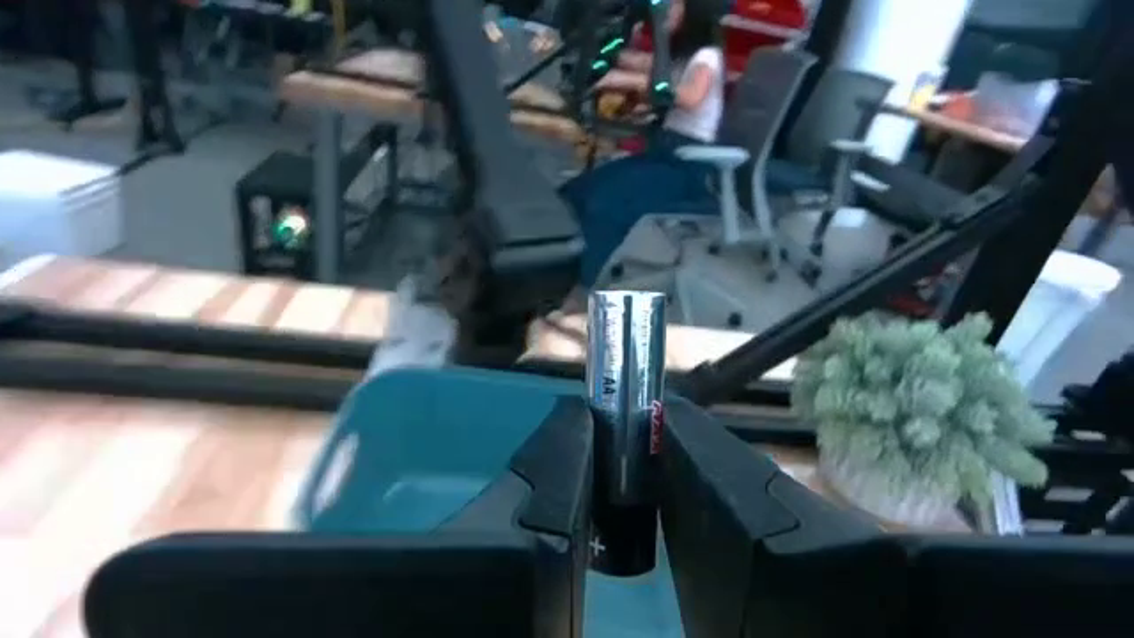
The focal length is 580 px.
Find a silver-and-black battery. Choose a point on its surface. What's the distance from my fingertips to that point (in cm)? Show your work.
Where the fingertips would meet: pixel (625, 425), depth ~ 11.0 cm
Silver-and-black battery: pixel (624, 312), depth ~ 9.8 cm
Ahead = object depth - fingertip depth = 9.8 - 11.0 = -1.2 cm
Right of the fingertips ~ -0.1 cm
Down from the fingertips ~ -2.1 cm
Total distance = sqrt(ahead**2 + right**2 + down**2) = sqrt((-1.2)**2 + (-0.1)**2 + (-2.1)**2) = 2.4 cm
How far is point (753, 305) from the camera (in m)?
2.645
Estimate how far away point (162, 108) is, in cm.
308.2
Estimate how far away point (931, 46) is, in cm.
294.4
